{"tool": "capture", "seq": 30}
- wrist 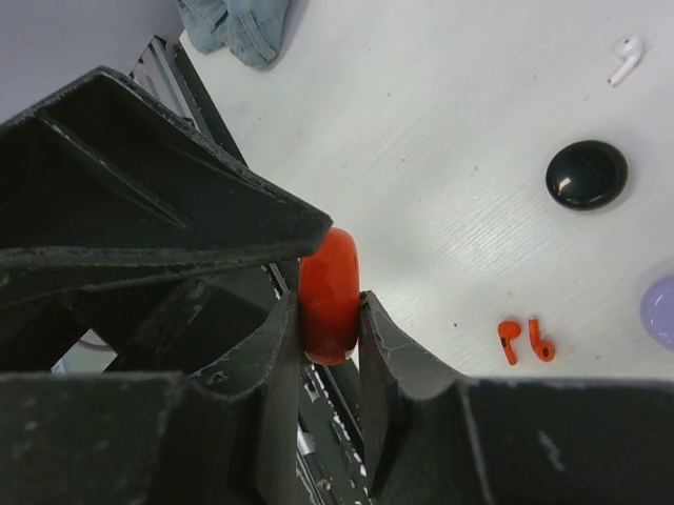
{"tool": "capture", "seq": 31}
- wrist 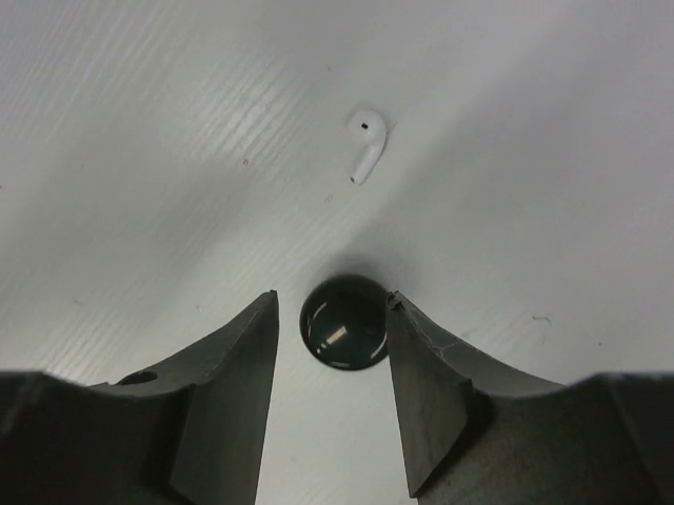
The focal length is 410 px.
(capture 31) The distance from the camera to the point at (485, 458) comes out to six centimetres.
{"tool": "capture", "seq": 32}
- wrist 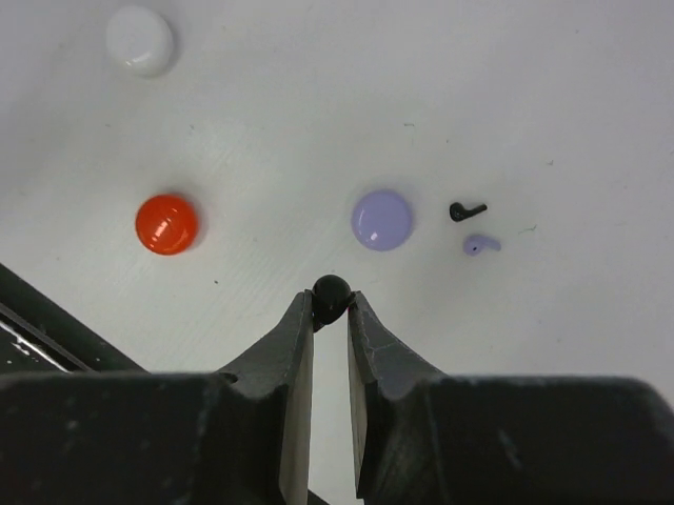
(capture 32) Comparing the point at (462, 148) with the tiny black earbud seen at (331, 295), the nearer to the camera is the tiny black earbud seen at (331, 295).
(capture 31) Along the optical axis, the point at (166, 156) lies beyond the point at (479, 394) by fourteen centimetres.
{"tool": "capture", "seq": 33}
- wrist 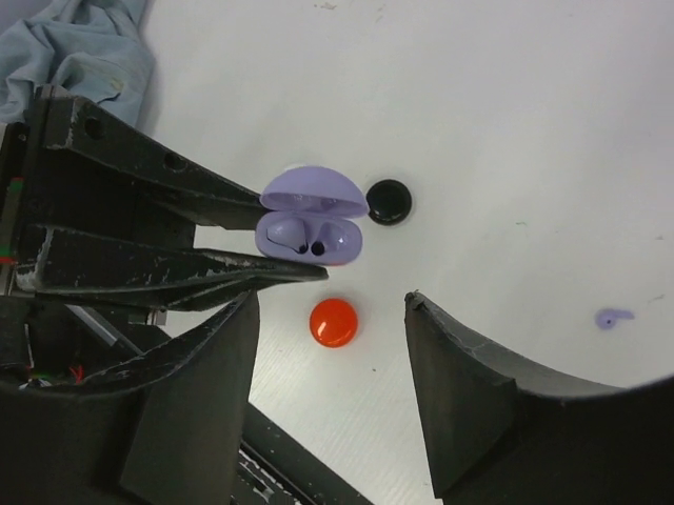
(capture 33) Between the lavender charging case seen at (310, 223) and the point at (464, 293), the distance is twenty-seven centimetres.
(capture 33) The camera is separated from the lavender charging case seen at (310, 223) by eighteen centimetres.
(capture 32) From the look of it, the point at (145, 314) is thirty-five centimetres from the camera.
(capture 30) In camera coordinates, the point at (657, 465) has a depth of three centimetres.
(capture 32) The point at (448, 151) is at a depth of thirty-four centimetres.
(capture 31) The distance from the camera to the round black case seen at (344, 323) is nineteen centimetres.
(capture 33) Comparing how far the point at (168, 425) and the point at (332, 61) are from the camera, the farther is the point at (332, 61).
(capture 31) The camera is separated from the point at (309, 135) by nineteen centimetres.
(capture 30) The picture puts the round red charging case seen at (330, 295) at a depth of thirteen centimetres.
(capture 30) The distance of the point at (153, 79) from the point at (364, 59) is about thirty-eight centimetres.
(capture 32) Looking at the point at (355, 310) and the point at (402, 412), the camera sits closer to the point at (402, 412).
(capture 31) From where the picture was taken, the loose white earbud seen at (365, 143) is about nineteen centimetres away.
